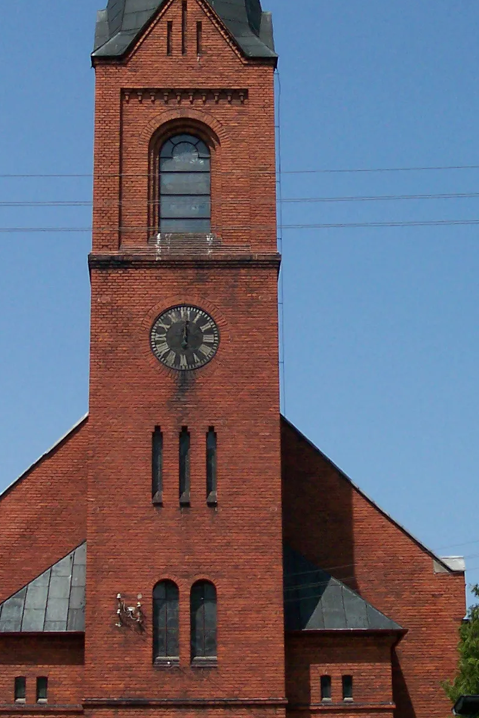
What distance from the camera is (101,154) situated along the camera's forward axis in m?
36.2

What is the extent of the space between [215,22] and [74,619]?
46.3 ft

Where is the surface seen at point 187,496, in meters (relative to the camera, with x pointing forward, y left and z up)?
(34.32, 1.12, -2.94)

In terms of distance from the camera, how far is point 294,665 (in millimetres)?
34381

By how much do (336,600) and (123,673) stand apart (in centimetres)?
508

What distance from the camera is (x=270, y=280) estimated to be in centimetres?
3564

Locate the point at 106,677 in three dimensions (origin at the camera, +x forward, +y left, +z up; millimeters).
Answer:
(33098, 2740, -6527)

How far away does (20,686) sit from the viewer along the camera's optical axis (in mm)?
33880

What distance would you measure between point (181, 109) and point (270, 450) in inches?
325

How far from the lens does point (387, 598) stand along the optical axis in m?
37.3

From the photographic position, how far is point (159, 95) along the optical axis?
121 feet

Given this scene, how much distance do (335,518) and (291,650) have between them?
4.19 meters

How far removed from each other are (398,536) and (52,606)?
8431 mm

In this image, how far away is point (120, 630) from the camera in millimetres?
33364

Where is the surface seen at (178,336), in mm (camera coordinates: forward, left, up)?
(35216, 1352, 505)

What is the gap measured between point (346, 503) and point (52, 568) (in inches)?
278

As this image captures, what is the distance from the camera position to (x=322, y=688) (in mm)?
34274

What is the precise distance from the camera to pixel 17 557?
3693 centimetres
